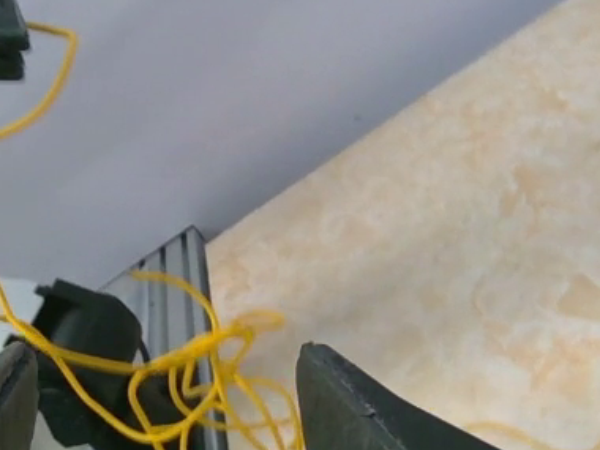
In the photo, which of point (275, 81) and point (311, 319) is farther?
point (275, 81)

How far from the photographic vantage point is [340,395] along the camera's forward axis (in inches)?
4.48

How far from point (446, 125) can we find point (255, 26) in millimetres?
205

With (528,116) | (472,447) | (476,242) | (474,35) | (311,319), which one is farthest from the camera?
(474,35)

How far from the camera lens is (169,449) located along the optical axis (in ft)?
1.56

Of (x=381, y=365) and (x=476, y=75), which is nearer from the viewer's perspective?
(x=381, y=365)

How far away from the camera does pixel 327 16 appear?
0.68m

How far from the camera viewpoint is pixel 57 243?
29.31 inches

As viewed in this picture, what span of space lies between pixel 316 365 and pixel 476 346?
1.024 feet

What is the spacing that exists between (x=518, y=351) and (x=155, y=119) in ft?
1.43

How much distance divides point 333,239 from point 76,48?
12.28 inches

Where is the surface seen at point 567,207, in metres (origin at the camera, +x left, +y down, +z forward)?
(-0.168, -0.010, 0.469)

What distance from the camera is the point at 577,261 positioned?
0.43 meters

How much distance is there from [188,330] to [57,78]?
28.0cm

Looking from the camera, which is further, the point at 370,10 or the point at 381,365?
the point at 370,10

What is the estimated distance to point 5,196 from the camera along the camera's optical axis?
0.71m

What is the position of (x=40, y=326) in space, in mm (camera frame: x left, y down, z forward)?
(167, 65, 418)

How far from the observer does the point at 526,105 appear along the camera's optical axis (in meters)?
0.58

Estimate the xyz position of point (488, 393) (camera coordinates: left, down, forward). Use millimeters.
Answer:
(-102, 94, 395)

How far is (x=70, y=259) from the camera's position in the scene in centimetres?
75.6

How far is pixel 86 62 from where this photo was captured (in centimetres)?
65.7

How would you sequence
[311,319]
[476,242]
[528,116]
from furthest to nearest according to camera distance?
[528,116]
[311,319]
[476,242]

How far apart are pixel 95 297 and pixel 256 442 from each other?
146 mm
